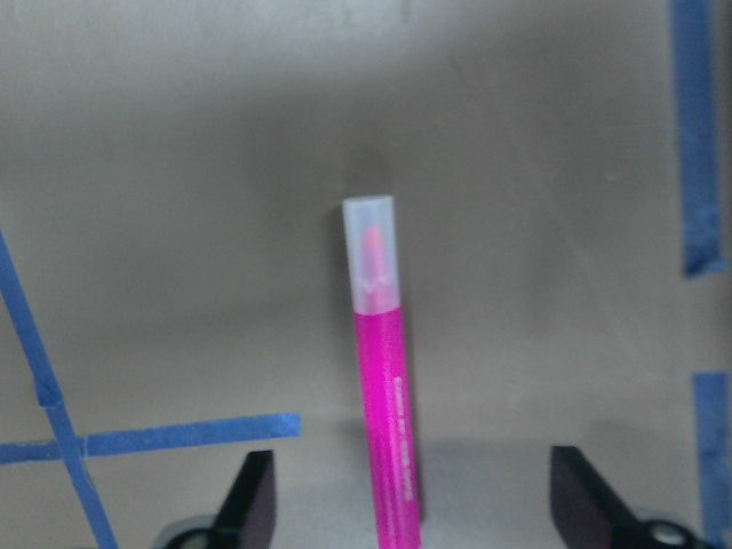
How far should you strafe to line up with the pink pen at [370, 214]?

I'd say 1.2 centimetres left.

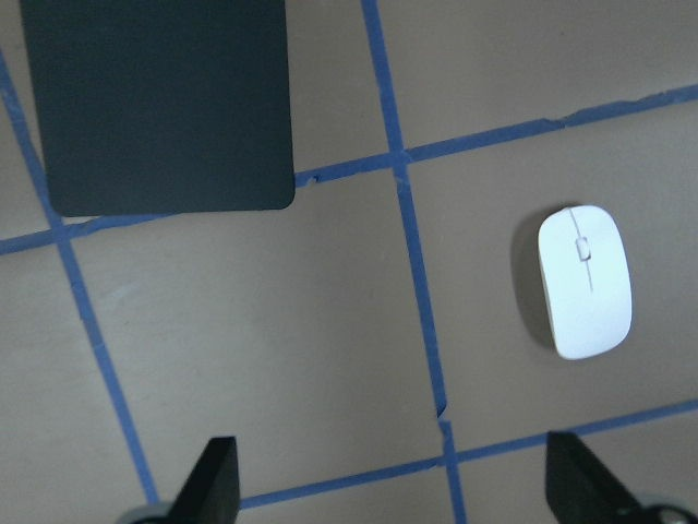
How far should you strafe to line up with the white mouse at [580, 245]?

I'd say 14.4 centimetres right.

